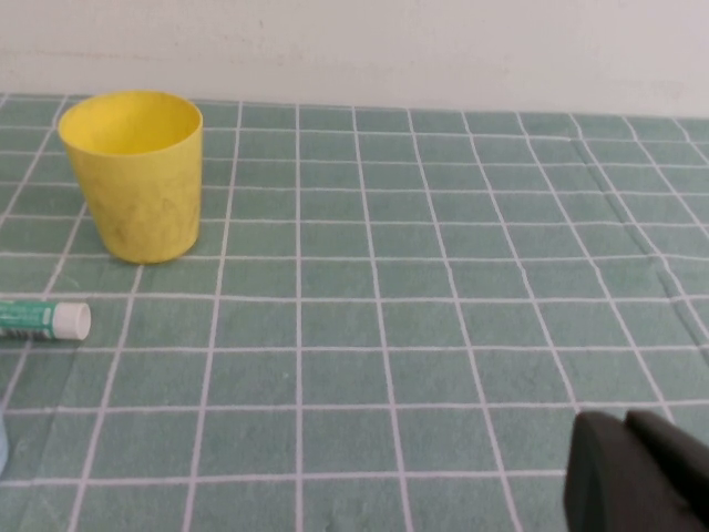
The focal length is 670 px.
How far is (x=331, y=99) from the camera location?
55.5 cm

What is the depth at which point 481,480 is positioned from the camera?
1.023 ft

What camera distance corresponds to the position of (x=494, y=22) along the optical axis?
51.4 centimetres

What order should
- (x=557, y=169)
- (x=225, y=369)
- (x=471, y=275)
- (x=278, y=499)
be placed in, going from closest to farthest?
(x=278, y=499) < (x=225, y=369) < (x=471, y=275) < (x=557, y=169)

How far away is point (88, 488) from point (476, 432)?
18.1 cm

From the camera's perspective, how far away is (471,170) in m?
0.497

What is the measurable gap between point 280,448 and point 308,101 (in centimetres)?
32.8

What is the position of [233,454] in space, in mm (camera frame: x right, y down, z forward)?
(-52, 83, 312)

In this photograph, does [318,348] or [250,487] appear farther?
[318,348]

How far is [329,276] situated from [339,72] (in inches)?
8.37

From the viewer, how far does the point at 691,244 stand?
1.488 feet

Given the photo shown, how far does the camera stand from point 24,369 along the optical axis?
33.8 centimetres

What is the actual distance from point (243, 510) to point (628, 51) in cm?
45.7

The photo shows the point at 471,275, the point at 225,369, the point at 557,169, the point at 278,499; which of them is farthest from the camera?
the point at 557,169

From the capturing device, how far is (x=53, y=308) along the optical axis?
35.1 centimetres

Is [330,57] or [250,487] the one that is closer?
[250,487]

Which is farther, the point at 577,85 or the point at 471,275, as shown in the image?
the point at 577,85

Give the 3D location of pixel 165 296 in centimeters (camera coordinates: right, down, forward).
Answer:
(-10.3, 1.2, 38.2)

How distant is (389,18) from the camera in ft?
1.674

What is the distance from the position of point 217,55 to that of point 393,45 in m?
0.138

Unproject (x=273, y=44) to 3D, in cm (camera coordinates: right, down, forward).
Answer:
(-5.7, -17.9, 52.1)

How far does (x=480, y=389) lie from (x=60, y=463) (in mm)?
205

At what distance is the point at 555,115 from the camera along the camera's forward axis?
56.5cm
